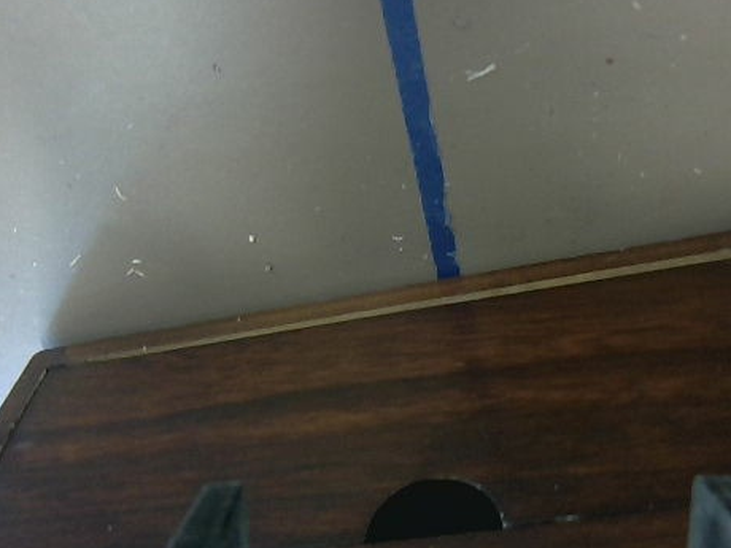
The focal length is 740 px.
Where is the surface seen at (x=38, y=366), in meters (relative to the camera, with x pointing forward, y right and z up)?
(0.323, -0.138, -0.039)

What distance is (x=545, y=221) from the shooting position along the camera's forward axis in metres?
0.277

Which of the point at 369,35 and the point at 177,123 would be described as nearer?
the point at 369,35

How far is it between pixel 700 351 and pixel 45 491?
22.6 cm

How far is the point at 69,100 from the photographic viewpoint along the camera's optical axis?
0.261 m

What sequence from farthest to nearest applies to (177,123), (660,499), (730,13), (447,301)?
(447,301), (177,123), (730,13), (660,499)

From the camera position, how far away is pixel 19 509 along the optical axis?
0.259 meters

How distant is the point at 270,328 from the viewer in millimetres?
301

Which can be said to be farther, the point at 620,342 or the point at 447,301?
the point at 447,301

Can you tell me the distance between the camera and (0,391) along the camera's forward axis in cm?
35.3

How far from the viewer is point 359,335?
283mm

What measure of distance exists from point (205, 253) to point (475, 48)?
130mm

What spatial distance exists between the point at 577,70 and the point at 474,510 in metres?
0.143

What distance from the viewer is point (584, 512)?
0.196 m

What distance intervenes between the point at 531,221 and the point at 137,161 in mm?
145

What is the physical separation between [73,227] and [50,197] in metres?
0.014

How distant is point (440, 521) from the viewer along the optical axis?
0.205 metres

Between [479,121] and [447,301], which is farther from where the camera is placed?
[447,301]

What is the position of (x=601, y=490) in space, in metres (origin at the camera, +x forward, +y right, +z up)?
(0.200, 0.065, -0.060)

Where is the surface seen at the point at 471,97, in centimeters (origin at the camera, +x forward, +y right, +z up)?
(25.0, 3.5, 5.9)

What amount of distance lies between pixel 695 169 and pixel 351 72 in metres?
0.126

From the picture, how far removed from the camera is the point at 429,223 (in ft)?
0.921

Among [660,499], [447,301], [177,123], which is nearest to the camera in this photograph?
[660,499]
